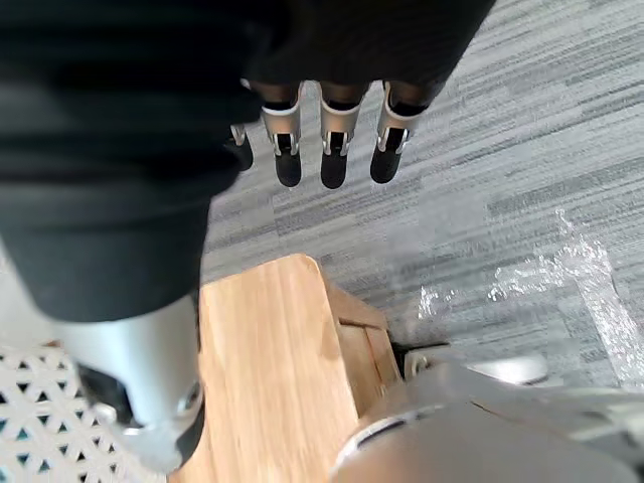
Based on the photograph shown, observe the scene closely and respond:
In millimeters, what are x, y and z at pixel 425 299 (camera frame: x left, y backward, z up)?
(-239, -652, -99)

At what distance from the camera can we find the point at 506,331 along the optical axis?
602mm

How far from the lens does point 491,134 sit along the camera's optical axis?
66.9 centimetres

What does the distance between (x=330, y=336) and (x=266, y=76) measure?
161 mm

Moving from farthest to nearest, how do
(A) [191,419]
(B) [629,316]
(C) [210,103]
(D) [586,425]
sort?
(B) [629,316]
(D) [586,425]
(A) [191,419]
(C) [210,103]

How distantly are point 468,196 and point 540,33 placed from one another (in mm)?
408

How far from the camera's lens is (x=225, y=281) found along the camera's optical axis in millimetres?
223

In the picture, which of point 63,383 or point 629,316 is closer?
point 63,383

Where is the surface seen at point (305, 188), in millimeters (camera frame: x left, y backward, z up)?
(22, -775, 165)

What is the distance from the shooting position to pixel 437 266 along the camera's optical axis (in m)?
0.66

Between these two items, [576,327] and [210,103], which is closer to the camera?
[210,103]

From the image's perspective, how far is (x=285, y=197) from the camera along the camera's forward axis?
0.79 meters

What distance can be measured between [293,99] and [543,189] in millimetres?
695

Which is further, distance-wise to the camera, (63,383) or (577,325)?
(577,325)

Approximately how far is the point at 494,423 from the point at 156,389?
112 millimetres

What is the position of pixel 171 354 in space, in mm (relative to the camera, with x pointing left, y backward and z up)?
(28, -61, -20)

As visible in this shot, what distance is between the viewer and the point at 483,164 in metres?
0.66

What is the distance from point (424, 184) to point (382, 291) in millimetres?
261

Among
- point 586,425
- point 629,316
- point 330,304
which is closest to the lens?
point 586,425

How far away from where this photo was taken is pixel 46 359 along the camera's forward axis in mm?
212

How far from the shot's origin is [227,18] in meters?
0.04

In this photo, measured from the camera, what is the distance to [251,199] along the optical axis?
814 millimetres

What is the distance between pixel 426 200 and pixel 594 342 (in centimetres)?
41.1
